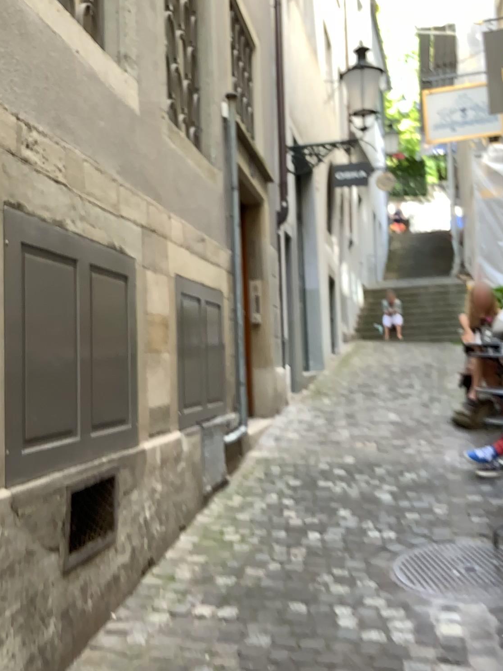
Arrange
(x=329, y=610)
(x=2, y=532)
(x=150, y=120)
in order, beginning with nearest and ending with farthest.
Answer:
(x=2, y=532) → (x=329, y=610) → (x=150, y=120)

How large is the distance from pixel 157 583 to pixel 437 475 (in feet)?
7.96

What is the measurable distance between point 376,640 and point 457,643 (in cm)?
29

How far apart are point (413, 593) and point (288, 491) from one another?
1625 millimetres

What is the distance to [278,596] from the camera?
311 cm

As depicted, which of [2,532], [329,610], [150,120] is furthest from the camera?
[150,120]

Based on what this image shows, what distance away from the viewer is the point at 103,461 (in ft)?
9.52

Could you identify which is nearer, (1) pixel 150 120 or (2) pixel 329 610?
(2) pixel 329 610

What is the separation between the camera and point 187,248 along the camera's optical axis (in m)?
4.33

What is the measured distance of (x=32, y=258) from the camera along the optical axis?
244 centimetres

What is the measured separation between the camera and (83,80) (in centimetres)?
292

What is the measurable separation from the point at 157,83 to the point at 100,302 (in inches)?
61.7

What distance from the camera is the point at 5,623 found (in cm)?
215

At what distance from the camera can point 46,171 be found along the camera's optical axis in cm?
255

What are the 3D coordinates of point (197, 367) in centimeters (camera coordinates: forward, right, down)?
(445, -33, 19)

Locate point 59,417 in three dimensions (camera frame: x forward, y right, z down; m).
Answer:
(2.59, -0.68, 0.29)

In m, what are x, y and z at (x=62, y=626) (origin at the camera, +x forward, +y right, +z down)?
(2.51, -0.64, 0.99)

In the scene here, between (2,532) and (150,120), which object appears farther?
(150,120)

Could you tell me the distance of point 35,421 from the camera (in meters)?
2.42

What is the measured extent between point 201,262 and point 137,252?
123cm

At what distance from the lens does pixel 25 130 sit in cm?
242

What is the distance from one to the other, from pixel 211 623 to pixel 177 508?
3.43ft
